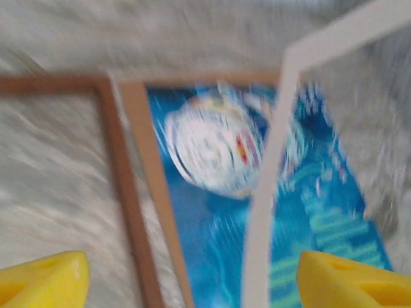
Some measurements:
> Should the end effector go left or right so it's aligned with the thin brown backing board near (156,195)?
Left, judging by the image.
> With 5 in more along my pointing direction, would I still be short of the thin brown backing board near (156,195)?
Yes
